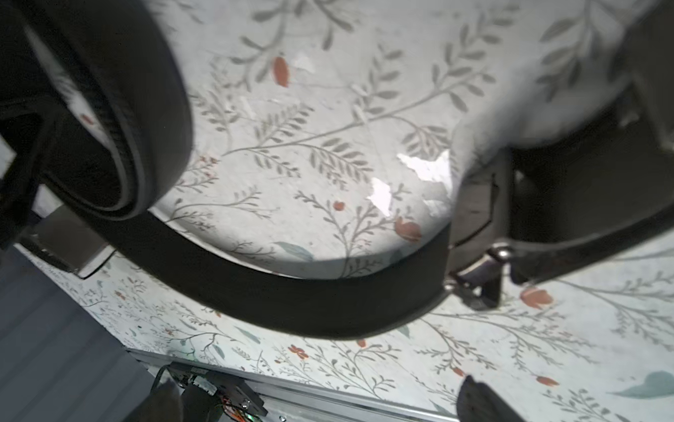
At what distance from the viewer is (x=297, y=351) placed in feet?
0.944

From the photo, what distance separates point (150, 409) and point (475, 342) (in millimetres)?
153

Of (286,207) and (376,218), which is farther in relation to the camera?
(286,207)

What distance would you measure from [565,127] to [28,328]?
786 mm

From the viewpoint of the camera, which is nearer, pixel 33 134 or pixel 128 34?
pixel 128 34

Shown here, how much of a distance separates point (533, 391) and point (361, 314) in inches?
3.96

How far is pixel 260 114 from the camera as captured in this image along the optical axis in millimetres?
147

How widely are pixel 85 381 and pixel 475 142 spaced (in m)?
0.790

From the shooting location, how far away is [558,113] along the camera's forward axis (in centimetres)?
9.8

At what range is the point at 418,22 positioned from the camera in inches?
3.93

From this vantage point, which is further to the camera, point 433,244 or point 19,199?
point 19,199

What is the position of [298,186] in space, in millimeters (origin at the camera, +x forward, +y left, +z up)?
(164, 19, 11)

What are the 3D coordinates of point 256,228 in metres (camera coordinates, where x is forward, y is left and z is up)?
(0.202, 0.049, -0.009)

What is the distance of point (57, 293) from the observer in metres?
0.603

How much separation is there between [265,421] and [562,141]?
0.514m

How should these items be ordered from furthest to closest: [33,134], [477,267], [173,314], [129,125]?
[173,314]
[33,134]
[129,125]
[477,267]

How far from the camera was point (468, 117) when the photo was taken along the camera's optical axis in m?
0.110

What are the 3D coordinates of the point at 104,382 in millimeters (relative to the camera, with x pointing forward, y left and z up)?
(643, 451, -308)

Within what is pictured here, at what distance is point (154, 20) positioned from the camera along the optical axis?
141mm

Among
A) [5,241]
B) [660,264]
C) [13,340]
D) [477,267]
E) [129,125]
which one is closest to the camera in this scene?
[477,267]

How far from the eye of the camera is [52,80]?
19.9 centimetres

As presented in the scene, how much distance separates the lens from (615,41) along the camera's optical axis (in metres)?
0.084

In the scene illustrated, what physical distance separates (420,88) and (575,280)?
0.090m
